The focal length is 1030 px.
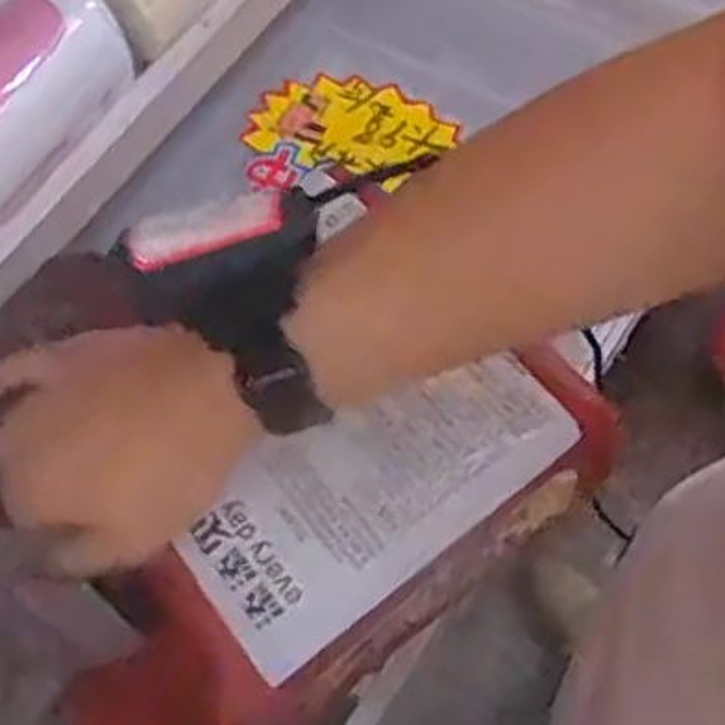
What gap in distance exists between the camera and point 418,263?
39.0 cm

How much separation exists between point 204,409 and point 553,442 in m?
0.156

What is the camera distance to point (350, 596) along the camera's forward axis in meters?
0.440

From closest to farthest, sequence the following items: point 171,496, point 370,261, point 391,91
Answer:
point 370,261 < point 171,496 < point 391,91

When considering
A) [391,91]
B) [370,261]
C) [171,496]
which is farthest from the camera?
[391,91]

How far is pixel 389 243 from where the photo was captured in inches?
15.29

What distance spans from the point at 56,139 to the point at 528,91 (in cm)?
31.1

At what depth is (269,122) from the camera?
670 millimetres

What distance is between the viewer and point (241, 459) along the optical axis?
17.88 inches

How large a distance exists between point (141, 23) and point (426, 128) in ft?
0.683

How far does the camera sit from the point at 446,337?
15.53 inches

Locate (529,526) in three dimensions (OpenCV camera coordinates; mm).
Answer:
(80, 78, 503)

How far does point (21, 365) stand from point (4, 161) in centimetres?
10.4

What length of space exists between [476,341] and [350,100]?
0.325 meters

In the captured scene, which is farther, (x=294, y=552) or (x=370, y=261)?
(x=294, y=552)

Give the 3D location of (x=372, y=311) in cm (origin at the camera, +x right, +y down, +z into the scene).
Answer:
(0.4, -2.0, 39.0)

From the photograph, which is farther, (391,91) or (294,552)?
(391,91)

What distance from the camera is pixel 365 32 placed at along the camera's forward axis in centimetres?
69.6

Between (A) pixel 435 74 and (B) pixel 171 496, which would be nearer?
(B) pixel 171 496

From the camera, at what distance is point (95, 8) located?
0.509 m

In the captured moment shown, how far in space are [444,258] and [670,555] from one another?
0.163 metres

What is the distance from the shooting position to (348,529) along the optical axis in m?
0.449

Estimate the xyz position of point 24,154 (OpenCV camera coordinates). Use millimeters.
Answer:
(-168, -104, 506)
